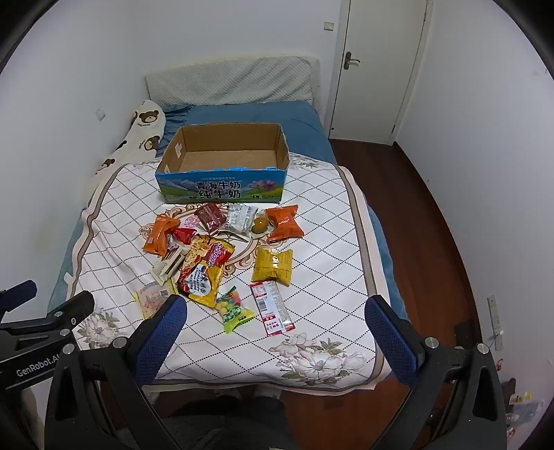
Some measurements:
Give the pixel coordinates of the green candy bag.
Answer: (234, 310)
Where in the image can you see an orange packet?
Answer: (159, 235)
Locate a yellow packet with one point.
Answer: (272, 267)
